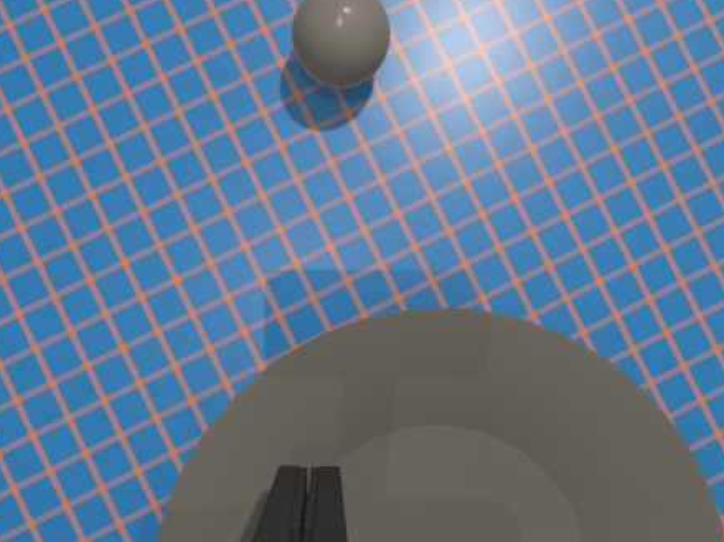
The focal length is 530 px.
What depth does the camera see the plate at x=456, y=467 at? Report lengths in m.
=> It's 0.159 meters away.
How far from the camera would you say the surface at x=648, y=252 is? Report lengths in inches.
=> Close to 6.7 inches.
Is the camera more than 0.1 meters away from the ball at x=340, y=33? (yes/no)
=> Yes.
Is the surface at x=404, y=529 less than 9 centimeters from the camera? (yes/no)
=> No.
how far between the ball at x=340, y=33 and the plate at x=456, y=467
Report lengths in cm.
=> Somewhere around 12.7 centimeters.
